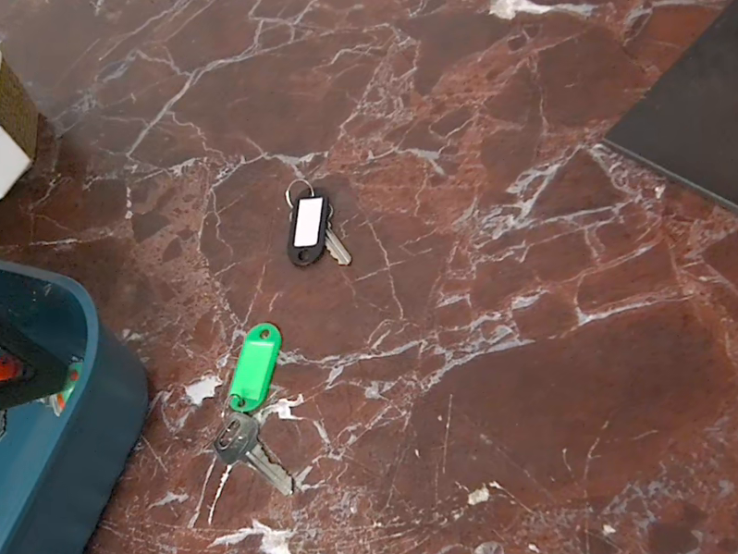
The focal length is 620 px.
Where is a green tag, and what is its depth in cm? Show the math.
Position in the image: (255, 367)
Opposite edges: (243, 411), (268, 322)
Size in the image = sqrt((268 - 243)**2 + (411 - 322)**2) = 92 px
True size ~ 4.9 cm
Depth = focal length * true size / size in the image = 620 * 4.9 / 92 = 33.0 cm
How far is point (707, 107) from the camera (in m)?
0.316
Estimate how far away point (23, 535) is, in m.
0.267
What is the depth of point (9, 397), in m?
0.310
